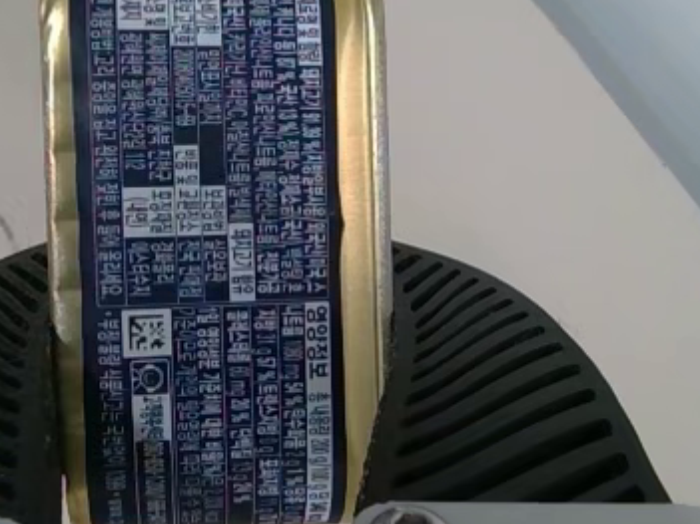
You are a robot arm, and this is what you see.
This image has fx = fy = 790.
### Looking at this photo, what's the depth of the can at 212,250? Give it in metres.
I'd estimate 0.102 metres.

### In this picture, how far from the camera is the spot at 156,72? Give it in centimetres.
Roughly 10.0 centimetres.

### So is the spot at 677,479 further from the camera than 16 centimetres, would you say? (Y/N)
Y.

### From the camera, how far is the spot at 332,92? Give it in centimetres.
About 10.5 centimetres from the camera.

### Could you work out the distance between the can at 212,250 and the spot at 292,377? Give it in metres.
Roughly 0.020 metres in a straight line.

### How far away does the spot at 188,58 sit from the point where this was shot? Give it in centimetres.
I'd estimate 10.1 centimetres.

